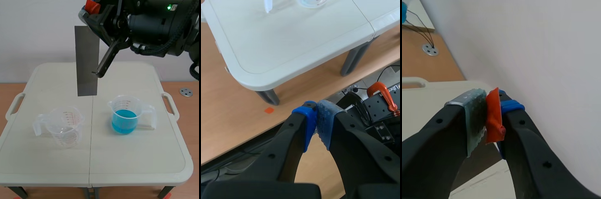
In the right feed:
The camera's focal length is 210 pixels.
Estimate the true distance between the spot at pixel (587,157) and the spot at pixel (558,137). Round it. Roughly 10 centimetres
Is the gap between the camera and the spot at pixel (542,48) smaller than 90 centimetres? Yes
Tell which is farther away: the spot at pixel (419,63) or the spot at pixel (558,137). The spot at pixel (419,63)
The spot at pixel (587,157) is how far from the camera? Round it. Roughly 62 centimetres
